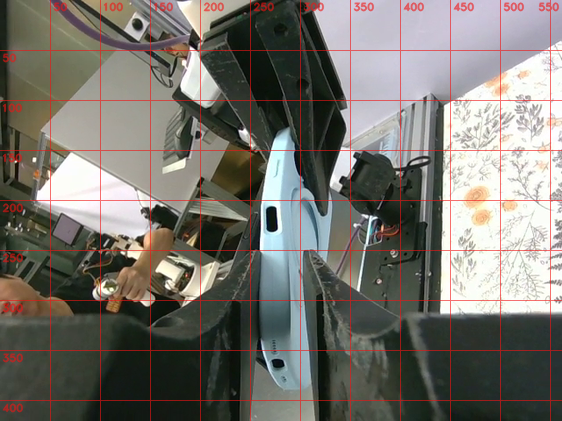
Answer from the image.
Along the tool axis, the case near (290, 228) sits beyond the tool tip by 29mm.
